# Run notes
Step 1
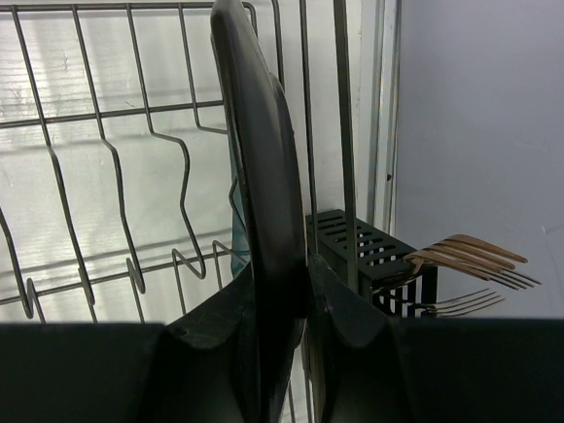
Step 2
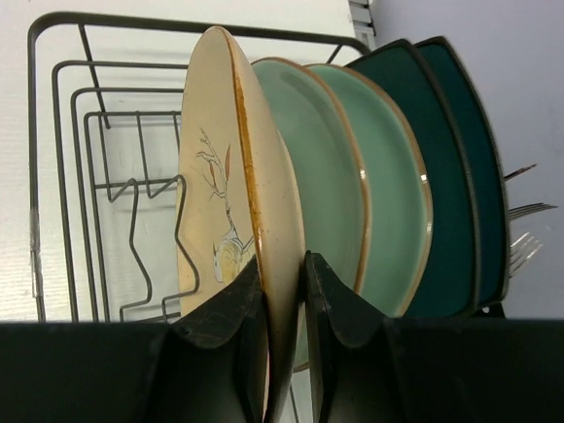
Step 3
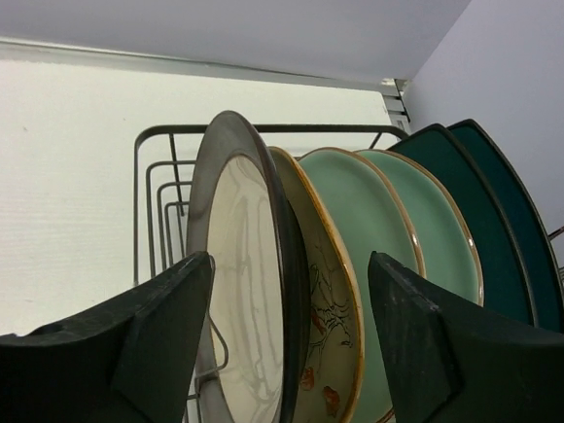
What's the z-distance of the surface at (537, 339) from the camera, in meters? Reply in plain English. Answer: 0.062 m.
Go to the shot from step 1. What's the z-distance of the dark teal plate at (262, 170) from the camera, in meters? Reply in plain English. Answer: About 0.100 m from the camera.
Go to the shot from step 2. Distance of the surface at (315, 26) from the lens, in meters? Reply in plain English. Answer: The camera is 0.443 m from the surface at (315, 26).
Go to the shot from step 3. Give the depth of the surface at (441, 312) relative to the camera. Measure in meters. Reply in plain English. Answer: Maybe 0.084 m.
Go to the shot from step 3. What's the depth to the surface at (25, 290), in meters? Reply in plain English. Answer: Its depth is about 0.318 m.
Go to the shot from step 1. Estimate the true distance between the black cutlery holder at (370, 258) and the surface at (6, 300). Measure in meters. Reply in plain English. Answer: It comes to 0.248 m.
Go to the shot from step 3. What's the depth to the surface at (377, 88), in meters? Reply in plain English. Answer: Estimated at 0.565 m.
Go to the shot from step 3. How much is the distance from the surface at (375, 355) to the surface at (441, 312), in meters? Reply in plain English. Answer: I get 0.125 m.
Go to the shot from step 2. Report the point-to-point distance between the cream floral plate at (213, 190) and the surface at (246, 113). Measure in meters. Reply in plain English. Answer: Straight line: 0.110 m.
